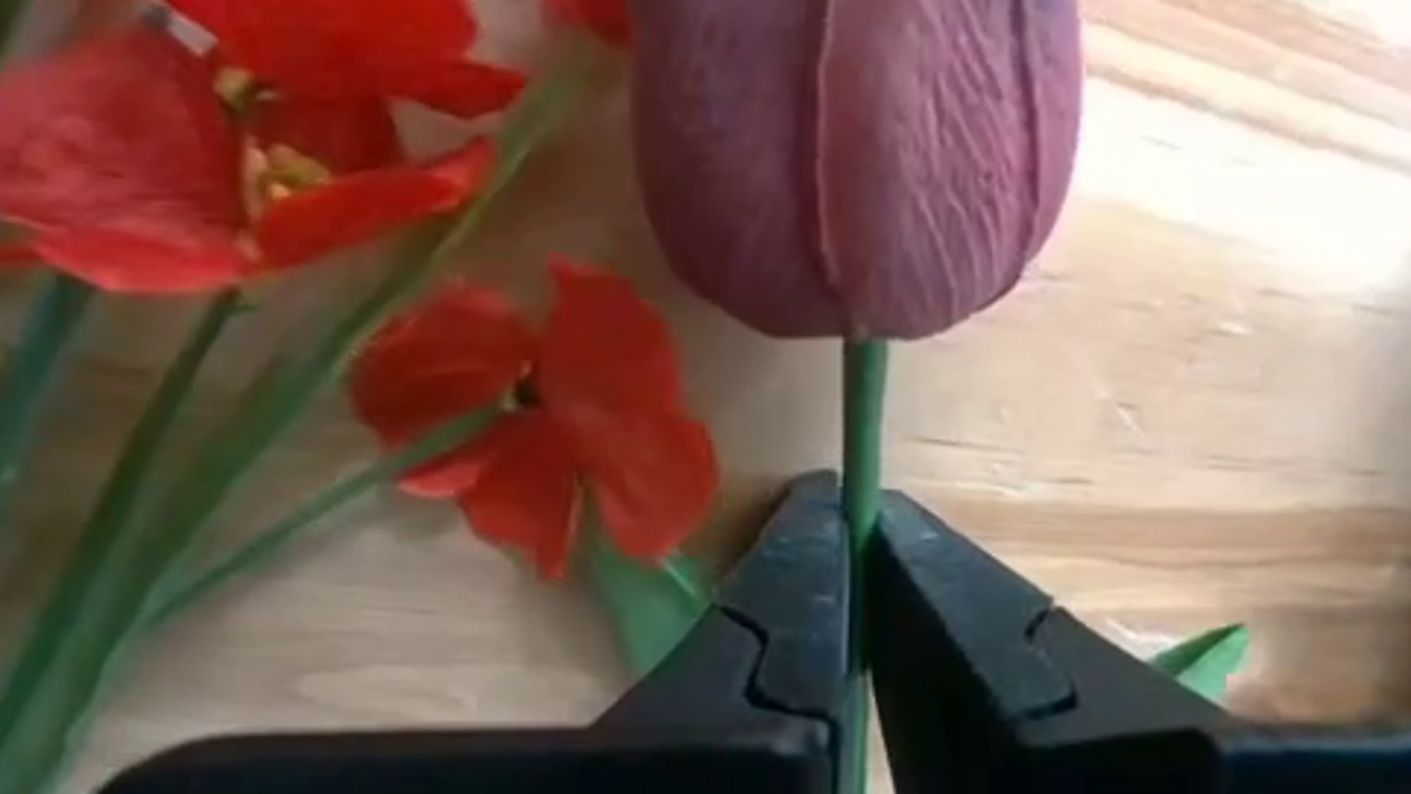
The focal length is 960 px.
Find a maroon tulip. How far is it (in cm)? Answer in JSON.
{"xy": [859, 62], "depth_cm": 7.7}
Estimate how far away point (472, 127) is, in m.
0.087
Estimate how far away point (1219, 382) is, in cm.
12.3
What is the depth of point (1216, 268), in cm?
11.9
